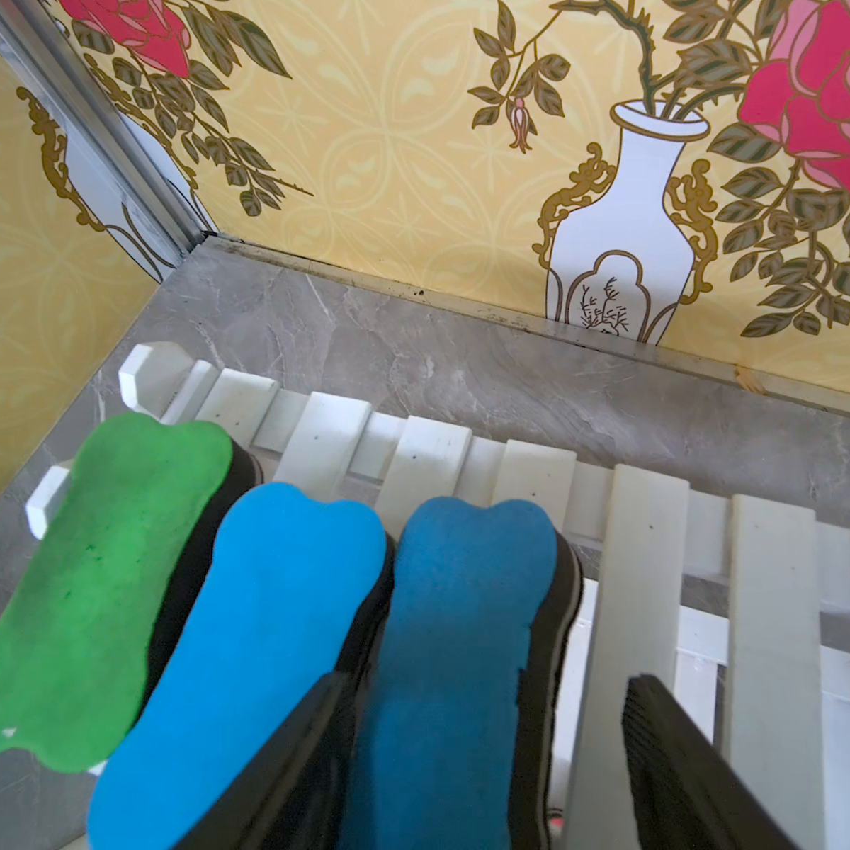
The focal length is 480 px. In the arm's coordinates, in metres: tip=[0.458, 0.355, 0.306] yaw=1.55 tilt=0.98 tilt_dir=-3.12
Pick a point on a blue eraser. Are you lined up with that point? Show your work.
Blue eraser: pixel (464, 626)
Spot straight below the gripper: (483, 700)
Gap right in the picture ≈ -0.003 m
Gap up in the picture ≈ 0.012 m
Picture right, in the arm's axes = (cos(yaw), sin(yaw)) = (cos(1.55), sin(1.55)) = (0.021, 1.000)
Picture up, in the arm's axes = (-sin(yaw), cos(yaw)) = (-1.000, 0.021)
Move = gap right × picture right + gap up × picture up = -0.003 × (0.021, 1.000) + 0.012 × (-1.000, 0.021) = (-0.012, -0.003) m
New position = tip + move = (0.458, 0.355) + (-0.012, -0.003) = (0.446, 0.352) m
Length of the move = √((-0.012)² + (-0.003)²) = 0.012 m
Lined up (within 0.02 m)? 0.012 < 0.02, so yes
